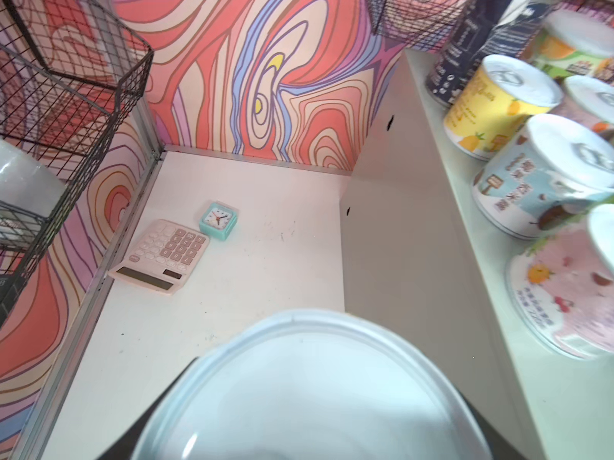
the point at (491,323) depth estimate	19 centimetres
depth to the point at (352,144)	69 centimetres
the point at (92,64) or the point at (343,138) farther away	the point at (343,138)
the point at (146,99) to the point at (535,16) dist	69 centimetres
